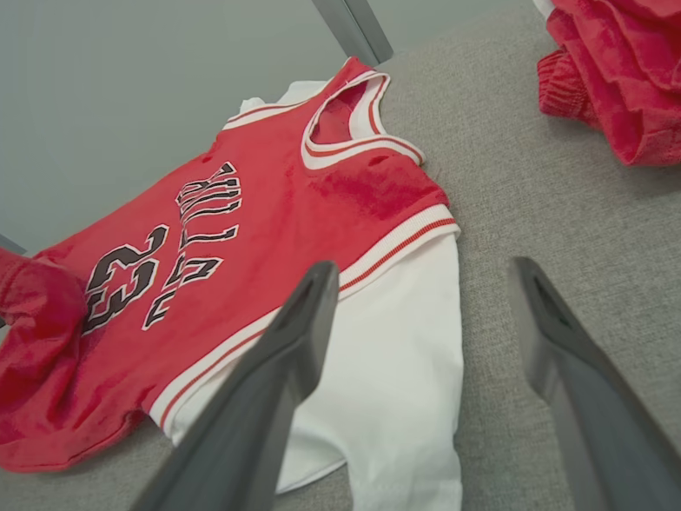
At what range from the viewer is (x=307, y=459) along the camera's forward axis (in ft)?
0.54

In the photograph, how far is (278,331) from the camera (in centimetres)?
8.7

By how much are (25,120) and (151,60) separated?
0.29 metres

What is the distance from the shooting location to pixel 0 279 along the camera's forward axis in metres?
0.29

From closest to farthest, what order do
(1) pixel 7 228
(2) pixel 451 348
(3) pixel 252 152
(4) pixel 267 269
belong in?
(2) pixel 451 348 < (4) pixel 267 269 < (3) pixel 252 152 < (1) pixel 7 228

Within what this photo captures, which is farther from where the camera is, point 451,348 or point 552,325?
point 451,348

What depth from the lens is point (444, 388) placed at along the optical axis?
0.446 ft

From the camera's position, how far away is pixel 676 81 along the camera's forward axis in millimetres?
119

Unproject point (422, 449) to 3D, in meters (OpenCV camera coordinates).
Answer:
(0.024, 0.056, 0.124)

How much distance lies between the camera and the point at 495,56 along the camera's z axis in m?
0.26

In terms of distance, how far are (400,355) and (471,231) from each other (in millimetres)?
66

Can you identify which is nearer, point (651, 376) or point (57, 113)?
point (651, 376)

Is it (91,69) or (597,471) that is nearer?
(597,471)

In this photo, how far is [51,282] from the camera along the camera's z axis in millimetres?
304

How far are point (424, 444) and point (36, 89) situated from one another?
880 millimetres

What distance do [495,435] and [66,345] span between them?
0.913ft

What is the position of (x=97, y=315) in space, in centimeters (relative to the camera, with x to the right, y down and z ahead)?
(-16.9, 4.2, 32.9)

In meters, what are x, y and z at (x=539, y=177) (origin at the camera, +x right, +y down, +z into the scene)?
(0.089, -0.034, 0.179)

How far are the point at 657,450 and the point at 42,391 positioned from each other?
31.6 centimetres

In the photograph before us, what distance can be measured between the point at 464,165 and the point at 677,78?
4.04 inches

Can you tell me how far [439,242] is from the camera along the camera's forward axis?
179 millimetres

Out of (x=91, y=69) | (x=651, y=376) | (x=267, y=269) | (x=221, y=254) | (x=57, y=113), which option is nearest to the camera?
(x=651, y=376)

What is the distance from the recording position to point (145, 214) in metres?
0.40
